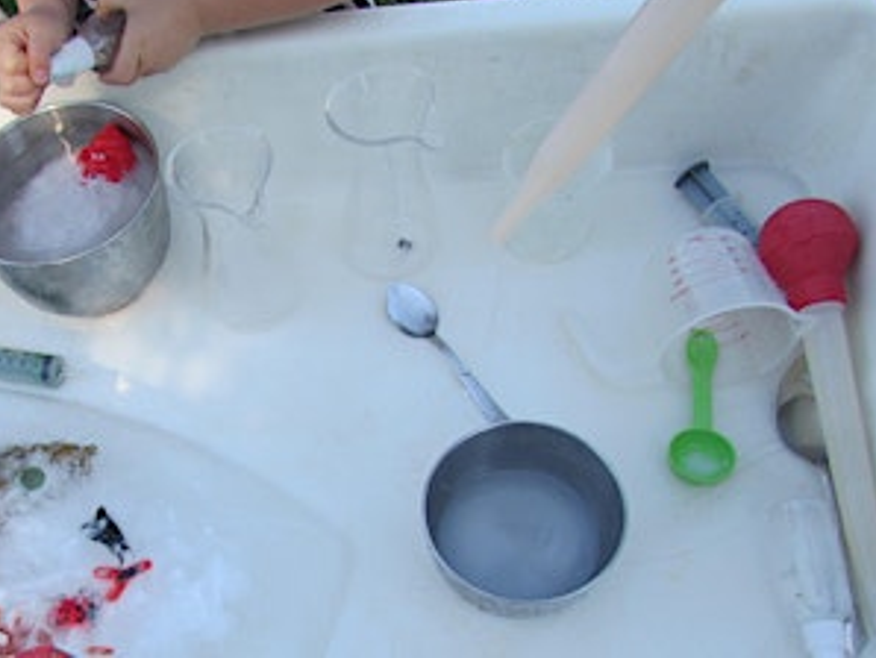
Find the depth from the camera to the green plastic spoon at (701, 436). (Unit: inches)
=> 33.8in
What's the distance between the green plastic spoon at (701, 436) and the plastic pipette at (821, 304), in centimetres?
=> 10.8cm
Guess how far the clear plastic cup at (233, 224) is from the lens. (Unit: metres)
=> 0.953m
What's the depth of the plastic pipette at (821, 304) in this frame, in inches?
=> 33.2in
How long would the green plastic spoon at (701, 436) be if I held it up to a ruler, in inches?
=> 3.7in
